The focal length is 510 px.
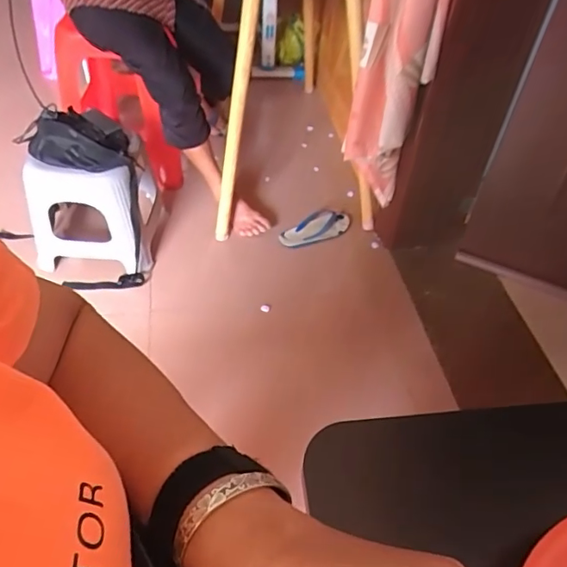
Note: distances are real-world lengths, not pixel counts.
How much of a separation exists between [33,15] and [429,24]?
1.67 metres

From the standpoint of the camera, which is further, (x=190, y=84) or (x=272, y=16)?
(x=272, y=16)

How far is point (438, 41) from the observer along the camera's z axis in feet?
3.46

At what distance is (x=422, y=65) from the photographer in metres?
1.10

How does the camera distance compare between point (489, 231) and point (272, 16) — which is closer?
point (489, 231)

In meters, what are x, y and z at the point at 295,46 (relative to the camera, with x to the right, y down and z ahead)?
(0.056, -1.068, 2.297)

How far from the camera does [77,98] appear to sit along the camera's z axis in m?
1.47

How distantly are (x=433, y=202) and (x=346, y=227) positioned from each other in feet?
0.93

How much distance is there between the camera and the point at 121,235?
132.8 cm

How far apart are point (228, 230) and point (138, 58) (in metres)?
0.55

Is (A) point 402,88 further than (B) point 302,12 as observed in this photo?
No

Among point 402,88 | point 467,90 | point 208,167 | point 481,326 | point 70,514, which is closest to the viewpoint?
point 70,514

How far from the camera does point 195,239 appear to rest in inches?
62.51

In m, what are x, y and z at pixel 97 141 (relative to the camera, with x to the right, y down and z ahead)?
(-0.445, -0.339, 1.222)

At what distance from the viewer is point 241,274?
5.022 ft

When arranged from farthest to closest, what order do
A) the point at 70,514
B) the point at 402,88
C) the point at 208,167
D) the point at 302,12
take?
the point at 302,12 > the point at 208,167 > the point at 402,88 > the point at 70,514

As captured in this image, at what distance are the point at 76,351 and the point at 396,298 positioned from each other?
1.24 metres

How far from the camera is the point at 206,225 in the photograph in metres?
1.59

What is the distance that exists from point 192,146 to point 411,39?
62.3cm

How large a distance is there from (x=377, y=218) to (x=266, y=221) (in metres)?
0.34

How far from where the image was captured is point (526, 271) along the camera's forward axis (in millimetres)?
1462

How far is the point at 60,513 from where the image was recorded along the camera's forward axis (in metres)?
0.17

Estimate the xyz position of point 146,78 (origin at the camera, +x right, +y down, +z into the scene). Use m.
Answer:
(-0.349, -0.523, 1.303)
